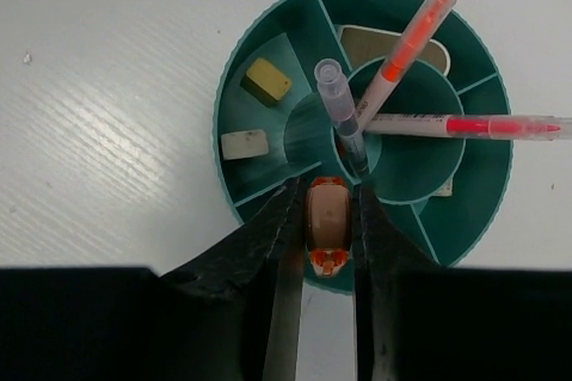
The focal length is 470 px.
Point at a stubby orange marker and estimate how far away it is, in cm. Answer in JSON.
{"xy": [327, 220], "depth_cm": 13.1}
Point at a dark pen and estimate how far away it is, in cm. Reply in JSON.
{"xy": [339, 104], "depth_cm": 15.3}
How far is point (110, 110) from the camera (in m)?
0.267
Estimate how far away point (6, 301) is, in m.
0.032
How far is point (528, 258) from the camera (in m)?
0.351
